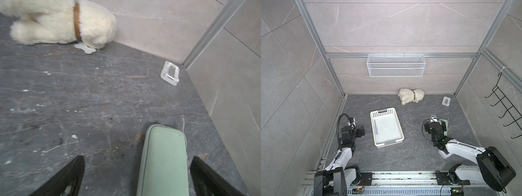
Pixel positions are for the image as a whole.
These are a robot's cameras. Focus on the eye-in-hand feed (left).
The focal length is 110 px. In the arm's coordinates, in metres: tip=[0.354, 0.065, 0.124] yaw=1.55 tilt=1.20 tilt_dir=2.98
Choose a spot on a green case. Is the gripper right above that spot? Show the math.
Green case: pixel (164, 161)
Spot straight below the gripper: (116, 178)
Offset right in the image ≈ 0.073 m
Offset up in the image ≈ 0.024 m
Image right, in the arm's axes = (cos(yaw), sin(yaw)) = (cos(1.55), sin(1.55)) = (0.021, 1.000)
Image up, in the arm's axes = (-sin(yaw), cos(yaw)) = (-1.000, 0.021)
Move = offset right · image right + offset up · image up = 0.073 · (0.021, 1.000) + 0.024 · (-1.000, 0.021) = (-0.022, 0.074) m
New position = tip + move = (0.354, 0.065) + (-0.022, 0.074) = (0.332, 0.139) m
Distance to move = √((-0.022)² + 0.074²) = 0.077 m
Lined up (within 0.02 m)? 0.077 ≥ 0.02, so no
